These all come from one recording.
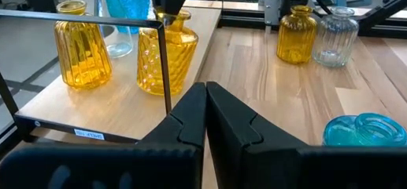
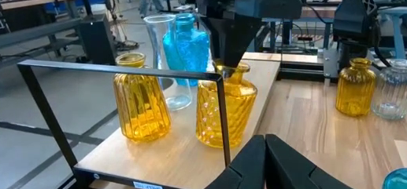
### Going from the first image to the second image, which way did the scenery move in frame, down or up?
down

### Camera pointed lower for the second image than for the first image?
no

